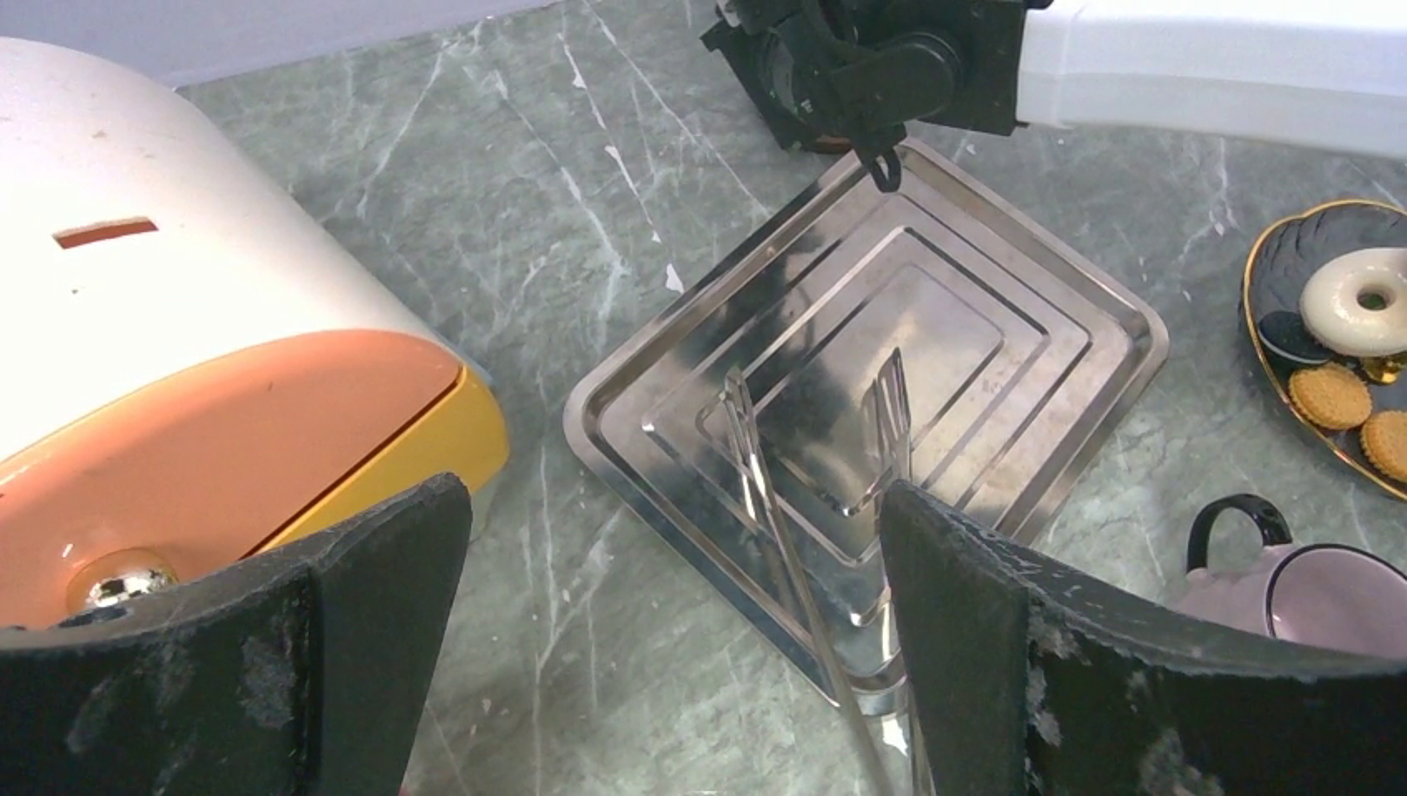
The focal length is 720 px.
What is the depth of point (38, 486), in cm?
15.8
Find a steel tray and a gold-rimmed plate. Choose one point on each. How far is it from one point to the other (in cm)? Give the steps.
Steel tray: pixel (916, 272), depth ≈ 49.9 cm
Gold-rimmed plate: pixel (1306, 239), depth ≈ 50.4 cm
Offset across the image ≈ 28.2 cm
Depth offset = 50.4 - 49.9 = 0.5 cm
Straight-line distance = √(offset across the image² + depth offset²) = √(28.2² + 0.5²) = 28.2 cm
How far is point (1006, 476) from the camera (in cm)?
44.1
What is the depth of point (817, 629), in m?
0.395
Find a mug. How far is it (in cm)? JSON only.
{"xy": [1316, 596], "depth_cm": 36.1}
